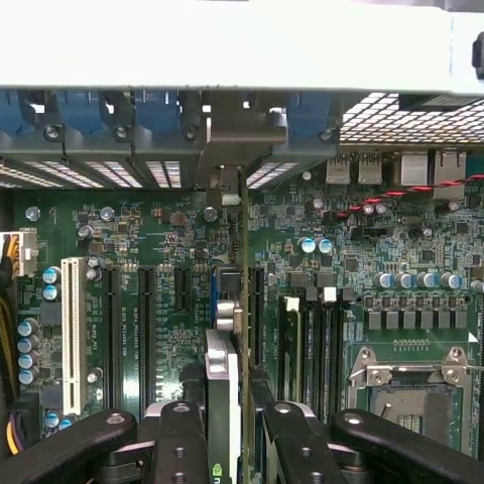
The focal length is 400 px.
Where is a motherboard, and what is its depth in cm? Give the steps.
Location: (368, 291)
Endpoints: (18, 295), (483, 318)
Span in pixels = √((483 - 18)² + (318 - 295)²) = 466 px
Physical span ≈ 27.5 cm
Distance from the camera = focal length × physical span / span in pixels = 400 × 27.5 / 466 = 23.6 cm
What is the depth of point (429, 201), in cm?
23.3
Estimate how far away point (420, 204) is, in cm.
23.3
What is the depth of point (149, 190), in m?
0.23
